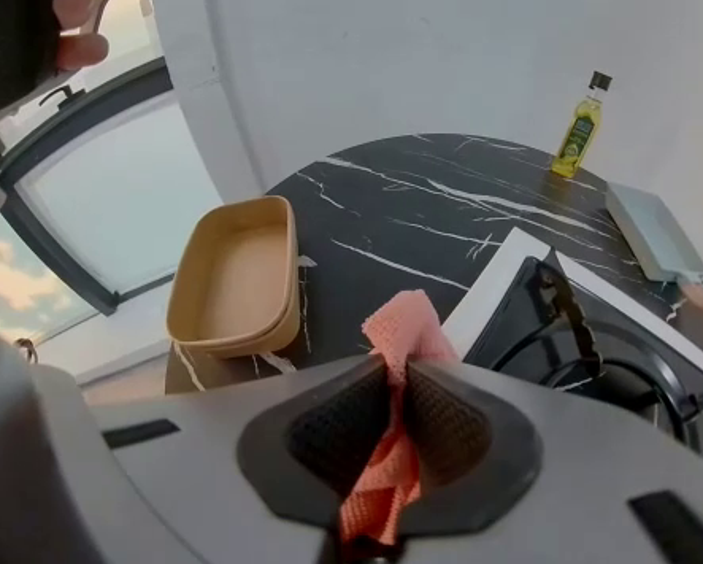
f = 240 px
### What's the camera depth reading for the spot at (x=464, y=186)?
32.7 cm

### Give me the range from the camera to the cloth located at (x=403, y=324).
11.1 cm

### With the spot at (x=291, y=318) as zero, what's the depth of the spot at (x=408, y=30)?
21.7 cm

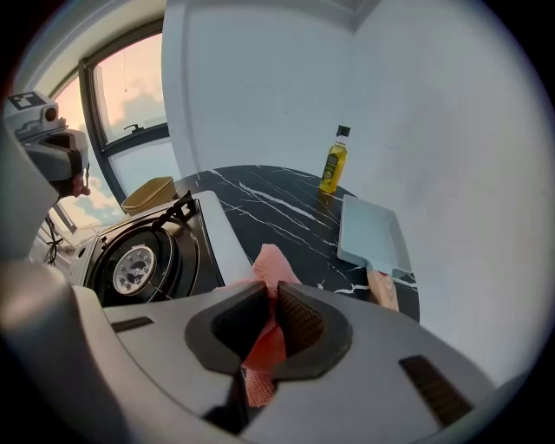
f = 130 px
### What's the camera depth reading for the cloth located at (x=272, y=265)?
11.0 cm

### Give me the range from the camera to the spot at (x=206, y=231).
15.8 cm

